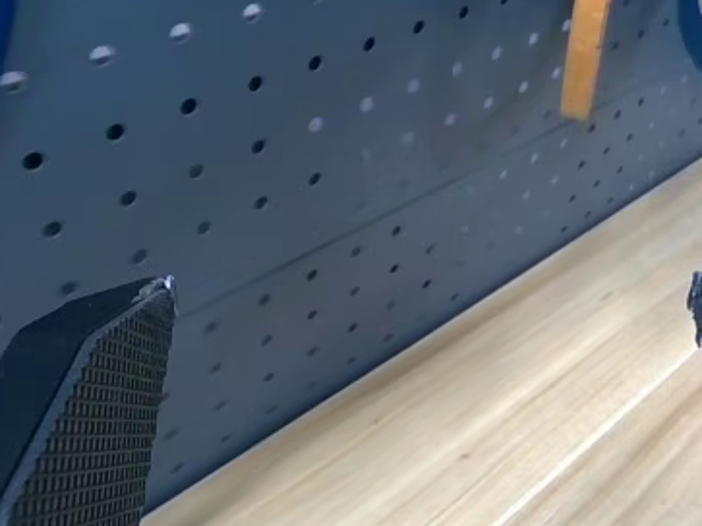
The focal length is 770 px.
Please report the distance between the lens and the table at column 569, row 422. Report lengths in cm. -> 37.7cm.
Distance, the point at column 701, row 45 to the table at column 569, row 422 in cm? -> 19.2cm.
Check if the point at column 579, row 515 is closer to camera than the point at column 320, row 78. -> Nope.
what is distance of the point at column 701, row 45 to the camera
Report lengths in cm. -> 34.8cm.
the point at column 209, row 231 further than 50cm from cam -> Nope.
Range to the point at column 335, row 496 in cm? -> 34.1cm.
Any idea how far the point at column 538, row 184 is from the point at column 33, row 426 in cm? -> 37.0cm.
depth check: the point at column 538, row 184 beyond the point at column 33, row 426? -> Yep.
